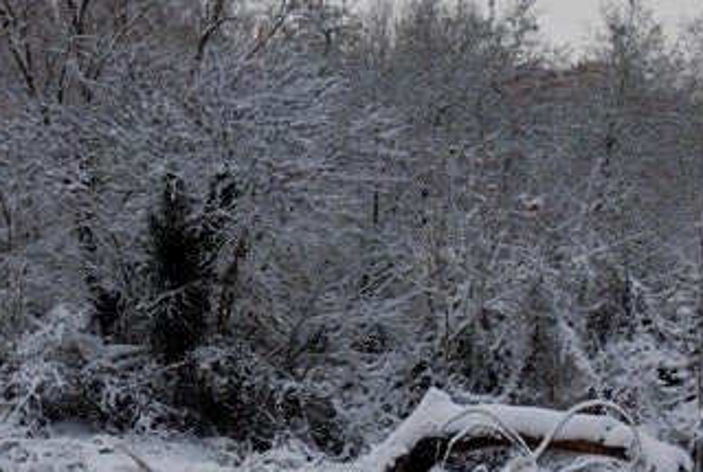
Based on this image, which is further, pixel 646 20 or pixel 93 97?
pixel 646 20

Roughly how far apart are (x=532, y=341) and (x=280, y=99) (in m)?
4.79

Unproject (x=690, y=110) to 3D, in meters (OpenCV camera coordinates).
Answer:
(10.74, -3.95, 32.42)

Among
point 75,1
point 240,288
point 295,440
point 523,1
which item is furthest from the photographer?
point 523,1

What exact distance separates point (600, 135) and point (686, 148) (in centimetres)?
569

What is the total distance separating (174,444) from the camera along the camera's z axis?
13.1 m

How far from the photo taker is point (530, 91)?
91.0 feet

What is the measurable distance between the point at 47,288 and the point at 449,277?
5.80m

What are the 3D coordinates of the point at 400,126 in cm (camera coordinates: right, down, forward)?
(79, -168, 1624)

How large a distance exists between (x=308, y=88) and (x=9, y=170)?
4.62 m

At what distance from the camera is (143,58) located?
16331 millimetres

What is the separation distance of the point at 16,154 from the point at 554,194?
9258 millimetres

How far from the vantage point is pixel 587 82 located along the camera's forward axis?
28491 mm

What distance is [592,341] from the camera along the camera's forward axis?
15.0 metres

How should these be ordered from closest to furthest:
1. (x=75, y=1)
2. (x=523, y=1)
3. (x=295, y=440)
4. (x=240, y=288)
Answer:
(x=295, y=440)
(x=240, y=288)
(x=75, y=1)
(x=523, y=1)

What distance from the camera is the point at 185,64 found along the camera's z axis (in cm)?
1560

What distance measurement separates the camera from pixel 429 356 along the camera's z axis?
47.0 ft

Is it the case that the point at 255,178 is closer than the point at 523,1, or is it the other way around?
the point at 255,178

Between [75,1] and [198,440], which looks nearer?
[198,440]

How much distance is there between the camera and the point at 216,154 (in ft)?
46.0

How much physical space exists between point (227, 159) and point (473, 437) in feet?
26.7

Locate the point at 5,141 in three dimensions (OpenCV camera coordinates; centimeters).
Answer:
(-496, -133, 1553)

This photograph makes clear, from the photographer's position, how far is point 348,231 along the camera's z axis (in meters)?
15.3
